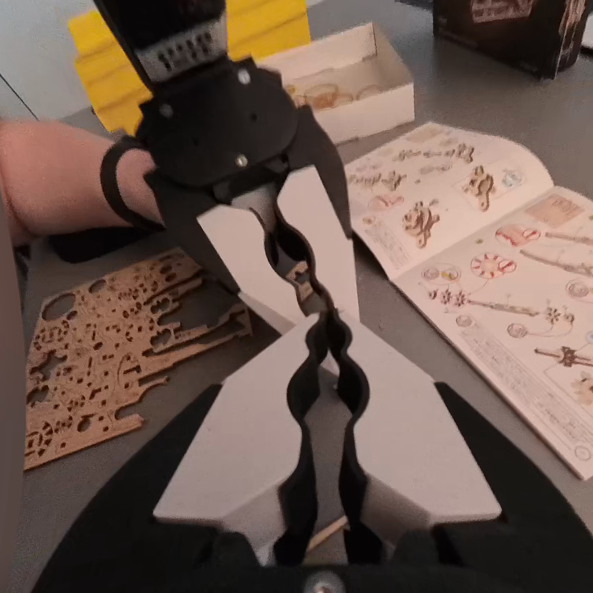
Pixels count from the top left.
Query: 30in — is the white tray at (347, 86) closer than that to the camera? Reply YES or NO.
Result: YES
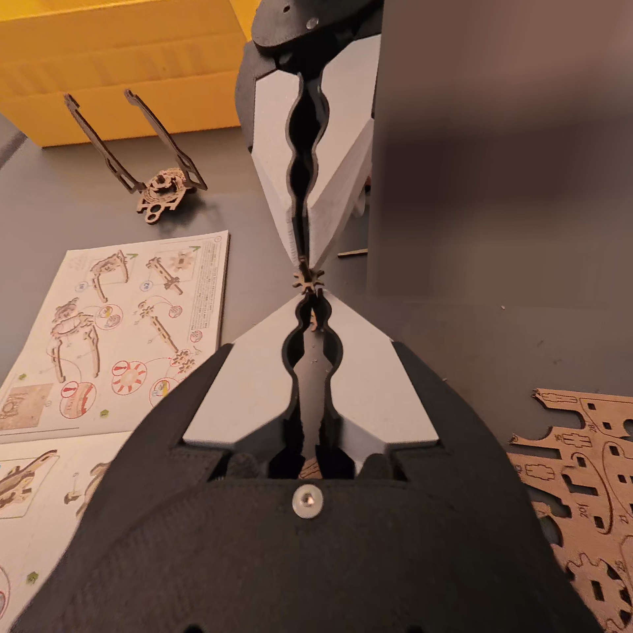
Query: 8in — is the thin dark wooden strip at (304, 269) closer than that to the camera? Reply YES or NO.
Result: YES
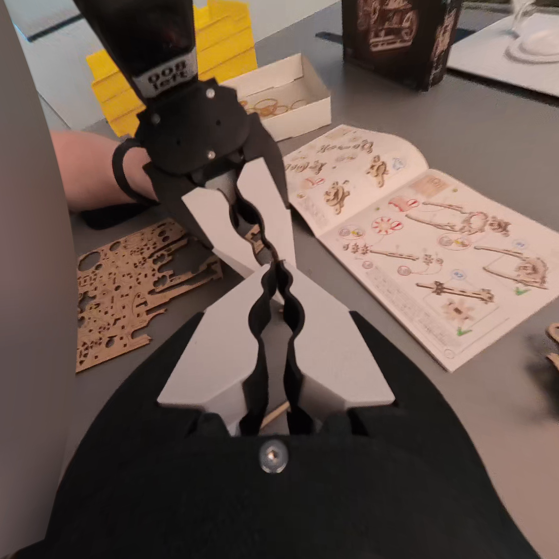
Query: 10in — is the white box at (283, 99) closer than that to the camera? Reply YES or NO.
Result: NO
